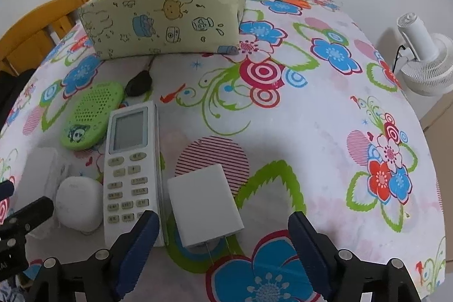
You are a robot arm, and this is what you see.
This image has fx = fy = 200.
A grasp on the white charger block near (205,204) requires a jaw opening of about 3.8cm.
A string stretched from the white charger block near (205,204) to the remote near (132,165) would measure 6.3cm.
